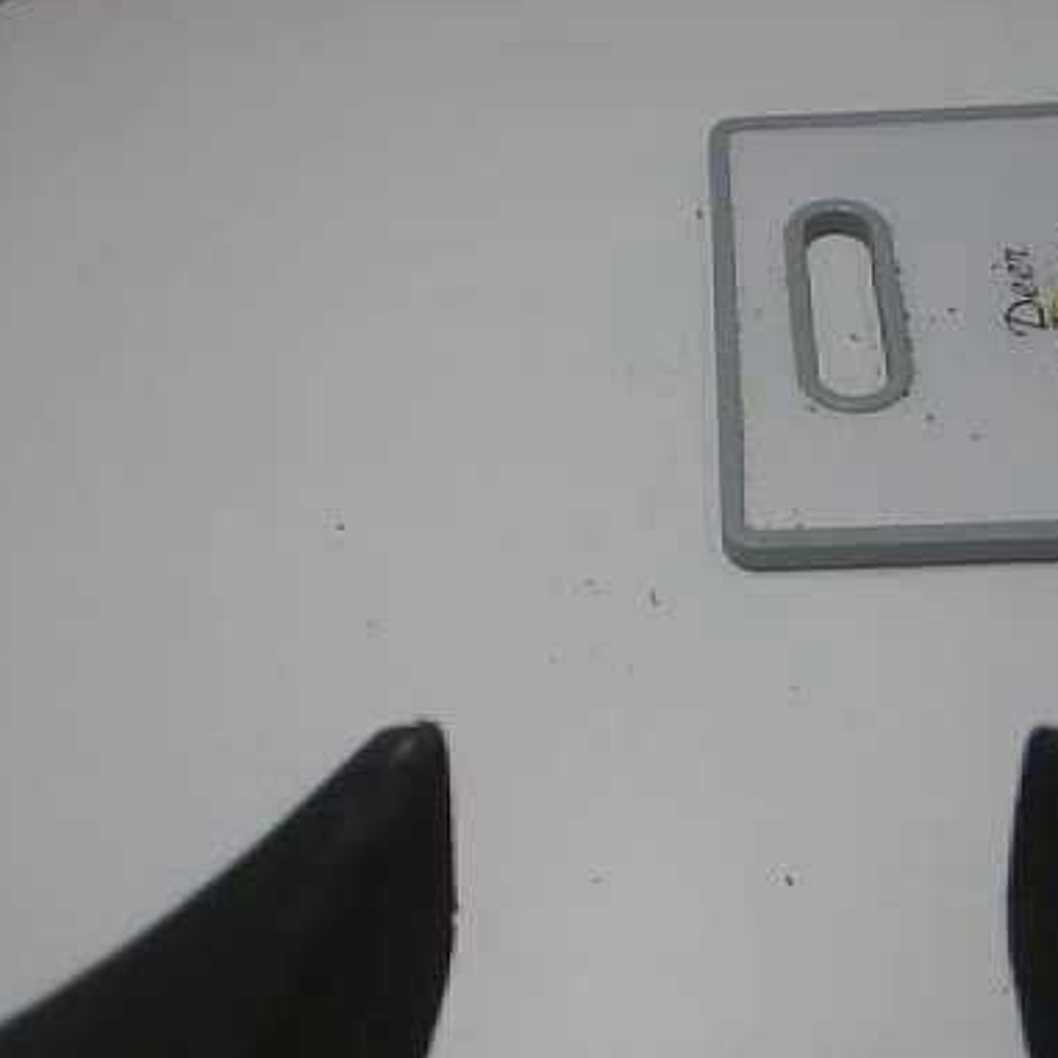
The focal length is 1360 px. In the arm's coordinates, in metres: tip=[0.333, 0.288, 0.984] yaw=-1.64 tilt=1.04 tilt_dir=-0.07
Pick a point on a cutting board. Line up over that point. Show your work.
Cutting board: at (770, 437)
Where the gripper would land: below the image
Error right in the image ~ 0.018 m
Error up in the image ~ 0.242 m
Image right, in the arm's axes = (cos(yaw), sin(yaw)) = (cos(-1.64), sin(-1.64)) = (-0.069, -0.998)
Image up, in the arm's axes = (-sin(yaw), cos(yaw)) = (0.998, -0.069)
Move = error right * image right + error up * image up = 0.018 * (-0.069, -0.998) + 0.242 * (0.998, -0.069) = (0.240, -0.035) m
New position = tip + move = (0.333, 0.288) + (0.240, -0.035) = (0.573, 0.253) m
Length of the move = sqrt(0.240**2 + (-0.035)**2) = 0.243 m
Lined up already (within 0.02 m)? 0.243 >= 0.02, so no
